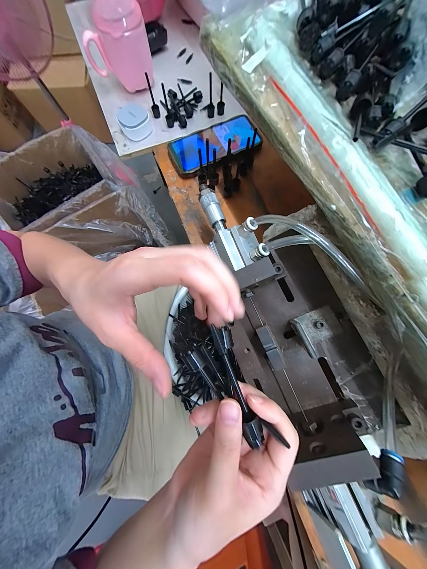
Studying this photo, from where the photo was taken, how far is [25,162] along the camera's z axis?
2.313ft

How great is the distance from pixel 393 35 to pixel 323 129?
0.126 m

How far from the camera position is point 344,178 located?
0.144 metres

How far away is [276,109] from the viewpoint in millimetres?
173

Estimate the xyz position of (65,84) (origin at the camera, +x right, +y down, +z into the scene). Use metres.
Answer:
(-0.748, -1.011, 0.906)

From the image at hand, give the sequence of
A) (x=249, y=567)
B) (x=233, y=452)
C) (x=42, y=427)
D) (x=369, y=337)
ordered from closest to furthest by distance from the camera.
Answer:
1. (x=233, y=452)
2. (x=42, y=427)
3. (x=369, y=337)
4. (x=249, y=567)

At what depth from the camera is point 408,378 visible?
20.9cm

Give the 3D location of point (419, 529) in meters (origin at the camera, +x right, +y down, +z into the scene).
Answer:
(0.150, 0.178, 0.130)

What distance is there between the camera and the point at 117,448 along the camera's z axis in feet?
1.006

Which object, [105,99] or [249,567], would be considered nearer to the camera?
[105,99]

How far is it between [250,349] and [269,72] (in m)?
0.300

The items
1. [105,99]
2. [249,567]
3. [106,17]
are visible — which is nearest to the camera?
[106,17]

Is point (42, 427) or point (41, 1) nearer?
point (42, 427)

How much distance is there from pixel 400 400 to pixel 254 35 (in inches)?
16.53

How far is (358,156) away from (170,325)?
43.0 centimetres

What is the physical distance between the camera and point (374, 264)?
141mm

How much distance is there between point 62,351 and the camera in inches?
8.30

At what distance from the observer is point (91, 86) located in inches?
33.87

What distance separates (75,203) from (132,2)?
51.5cm

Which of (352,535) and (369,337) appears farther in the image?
(369,337)

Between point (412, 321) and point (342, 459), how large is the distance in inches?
4.80

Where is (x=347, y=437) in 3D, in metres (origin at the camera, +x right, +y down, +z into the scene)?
(0.117, 0.134, 0.156)

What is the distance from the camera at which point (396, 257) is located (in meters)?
0.130
